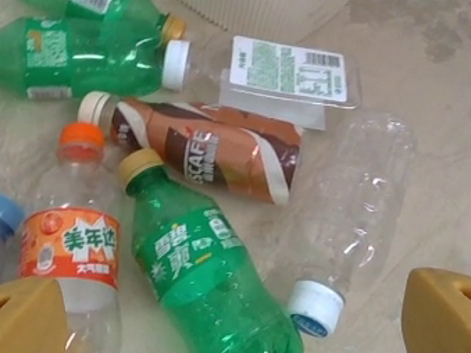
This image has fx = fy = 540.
Which way should the wrist shift in the image, right or left, to go from hovering above the white cap near [316, 306] to hovering above the orange-capped bottle near [71, 248]?

left

Packing a shelf left to right in the order shown in the photo, does the green bottle near [204, 284] go in after or before the orange-capped bottle near [71, 248]?

after

Ranking the objects by how close they appear to the image's bottom edge, closest first, does the orange-capped bottle near [71, 248] rank above the white cap near [316, 306]?

no

After swapping the green bottle near [204, 284] with the white cap near [316, 306], is the green bottle near [204, 284] on the right or left side of the white cap near [316, 306], as seen by the camera?

right

